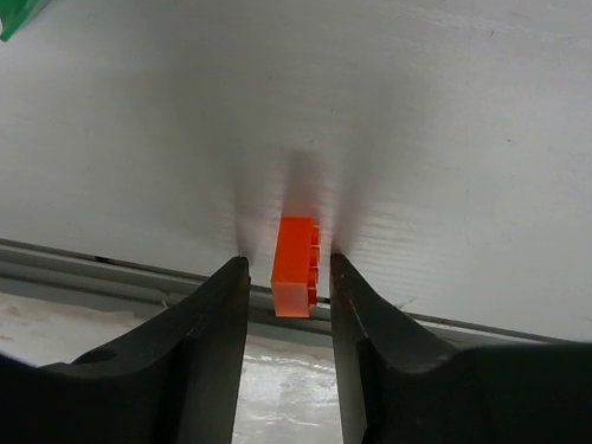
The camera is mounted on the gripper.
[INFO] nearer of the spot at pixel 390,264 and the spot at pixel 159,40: the spot at pixel 159,40
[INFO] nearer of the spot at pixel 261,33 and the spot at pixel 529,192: the spot at pixel 261,33
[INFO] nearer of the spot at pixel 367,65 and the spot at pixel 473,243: the spot at pixel 367,65
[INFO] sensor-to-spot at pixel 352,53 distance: 3.9 in
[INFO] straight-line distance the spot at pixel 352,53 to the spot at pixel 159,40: 1.7 in
